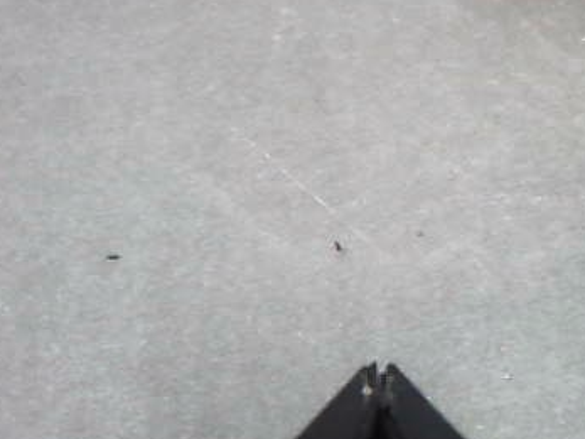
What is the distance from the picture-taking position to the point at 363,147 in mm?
285

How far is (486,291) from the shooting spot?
0.761ft

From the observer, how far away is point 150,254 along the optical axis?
0.25 meters

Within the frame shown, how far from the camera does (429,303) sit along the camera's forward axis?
23.0 centimetres

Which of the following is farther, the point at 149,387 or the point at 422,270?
the point at 422,270

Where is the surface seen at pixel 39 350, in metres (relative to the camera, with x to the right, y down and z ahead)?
(-0.070, 0.037, 0.225)

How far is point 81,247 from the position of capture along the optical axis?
0.25 metres

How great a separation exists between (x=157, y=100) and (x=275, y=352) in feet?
0.44

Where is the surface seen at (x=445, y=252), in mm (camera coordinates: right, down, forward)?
(50, 11, 245)

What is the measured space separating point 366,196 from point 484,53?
108 mm

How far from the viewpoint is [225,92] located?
0.32m

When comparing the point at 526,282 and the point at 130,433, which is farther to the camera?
the point at 526,282

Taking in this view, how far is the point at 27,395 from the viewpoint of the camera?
214mm

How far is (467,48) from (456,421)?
7.45 inches

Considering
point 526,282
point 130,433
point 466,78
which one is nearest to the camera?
point 130,433

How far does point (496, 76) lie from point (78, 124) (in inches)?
6.62

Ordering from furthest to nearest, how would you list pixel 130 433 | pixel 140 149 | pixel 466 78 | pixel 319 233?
pixel 466 78 > pixel 140 149 > pixel 319 233 > pixel 130 433

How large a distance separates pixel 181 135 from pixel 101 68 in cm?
5.9

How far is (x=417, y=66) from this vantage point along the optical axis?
0.33 metres

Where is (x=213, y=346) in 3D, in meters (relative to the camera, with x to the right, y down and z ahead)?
(-0.022, 0.037, 0.222)

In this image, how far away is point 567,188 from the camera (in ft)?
0.87

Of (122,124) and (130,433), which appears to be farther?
(122,124)

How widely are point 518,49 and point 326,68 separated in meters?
0.09
